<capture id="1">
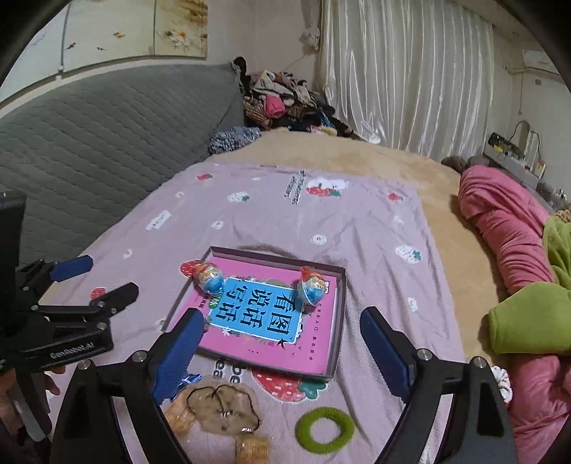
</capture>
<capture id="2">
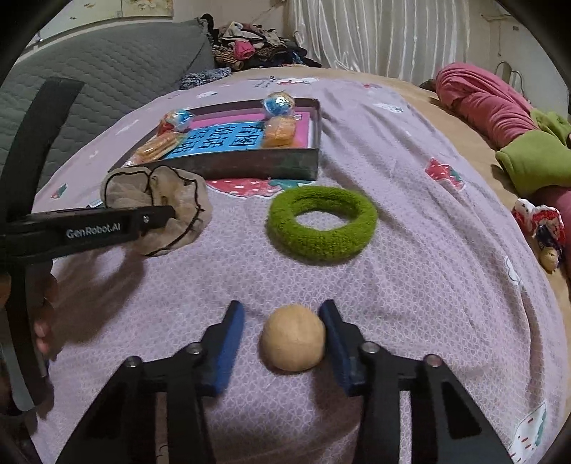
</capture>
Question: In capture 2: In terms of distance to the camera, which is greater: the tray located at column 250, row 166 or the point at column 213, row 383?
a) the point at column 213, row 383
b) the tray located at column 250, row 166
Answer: b) the tray located at column 250, row 166

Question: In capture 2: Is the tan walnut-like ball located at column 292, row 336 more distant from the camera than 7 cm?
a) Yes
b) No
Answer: a) Yes

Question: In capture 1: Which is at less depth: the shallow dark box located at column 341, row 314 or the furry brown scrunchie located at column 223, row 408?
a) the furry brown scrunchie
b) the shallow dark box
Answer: a) the furry brown scrunchie

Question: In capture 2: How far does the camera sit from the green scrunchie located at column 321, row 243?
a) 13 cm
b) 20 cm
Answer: a) 13 cm

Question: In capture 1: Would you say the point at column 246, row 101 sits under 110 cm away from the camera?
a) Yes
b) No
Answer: b) No

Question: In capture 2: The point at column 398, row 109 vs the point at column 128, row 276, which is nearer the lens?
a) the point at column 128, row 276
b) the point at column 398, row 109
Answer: a) the point at column 128, row 276

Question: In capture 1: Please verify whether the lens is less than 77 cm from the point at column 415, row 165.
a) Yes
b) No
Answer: b) No

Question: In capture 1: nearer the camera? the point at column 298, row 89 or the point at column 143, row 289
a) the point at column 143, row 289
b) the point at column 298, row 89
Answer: a) the point at column 143, row 289

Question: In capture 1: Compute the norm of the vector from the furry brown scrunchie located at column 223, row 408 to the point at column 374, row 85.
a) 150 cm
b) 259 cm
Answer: b) 259 cm

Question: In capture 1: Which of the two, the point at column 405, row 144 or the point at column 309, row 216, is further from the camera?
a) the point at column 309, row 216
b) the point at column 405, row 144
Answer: b) the point at column 405, row 144

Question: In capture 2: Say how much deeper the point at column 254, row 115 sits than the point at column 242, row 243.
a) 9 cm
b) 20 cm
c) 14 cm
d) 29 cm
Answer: b) 20 cm

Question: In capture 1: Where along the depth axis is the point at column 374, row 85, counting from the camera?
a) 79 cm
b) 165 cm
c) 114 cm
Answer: b) 165 cm

